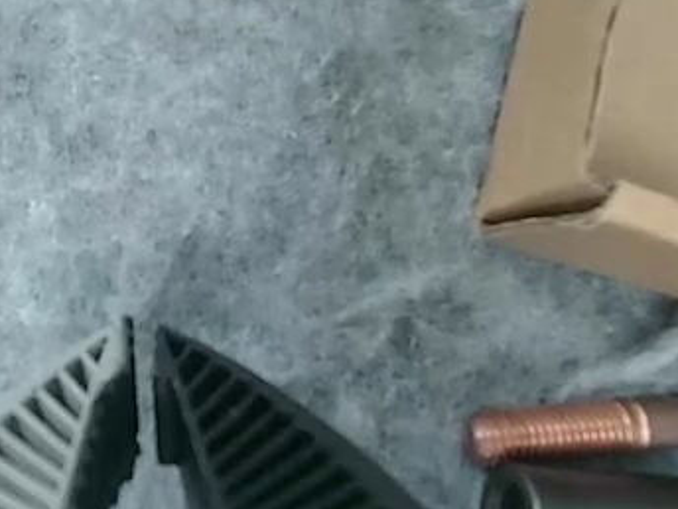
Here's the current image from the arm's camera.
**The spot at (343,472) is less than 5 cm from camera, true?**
no

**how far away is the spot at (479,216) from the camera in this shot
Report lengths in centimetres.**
16.2 cm

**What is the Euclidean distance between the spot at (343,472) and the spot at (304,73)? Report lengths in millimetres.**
83 mm

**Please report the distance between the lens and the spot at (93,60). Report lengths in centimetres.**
15.0 cm

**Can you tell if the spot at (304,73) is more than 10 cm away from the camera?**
yes

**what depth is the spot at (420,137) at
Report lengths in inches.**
6.4 in

